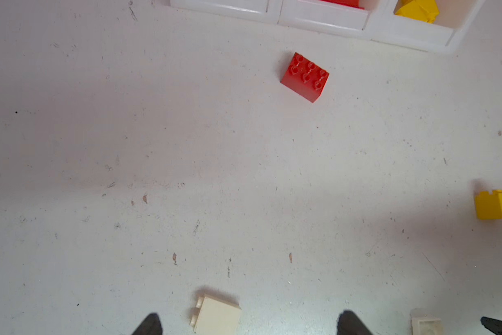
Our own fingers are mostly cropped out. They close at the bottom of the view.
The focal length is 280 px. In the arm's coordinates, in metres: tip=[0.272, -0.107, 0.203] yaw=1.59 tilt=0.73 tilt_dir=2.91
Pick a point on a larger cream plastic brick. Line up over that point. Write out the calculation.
Larger cream plastic brick: pixel (217, 318)
Where the gripper would land: (204, 275)
Offset right in the image ≈ 0.013 m
Offset up in the image ≈ -0.036 m
Image right, in the arm's axes = (cos(yaw), sin(yaw)) = (cos(1.59), sin(1.59)) = (-0.019, 1.000)
Image up, in the arm's axes = (-sin(yaw), cos(yaw)) = (-1.000, -0.019)
Move = offset right × image right + offset up × image up = 0.013 × (-0.019, 1.000) + (-0.036) × (-1.000, -0.019) = (0.036, 0.014) m
Target = tip + move = (0.272, -0.107) + (0.036, 0.014) = (0.308, -0.093) m
Length of the move = √(0.036² + 0.014²) = 0.039 m
Lined up before the move (within 0.02 m)? 0.039 ≥ 0.02, so no
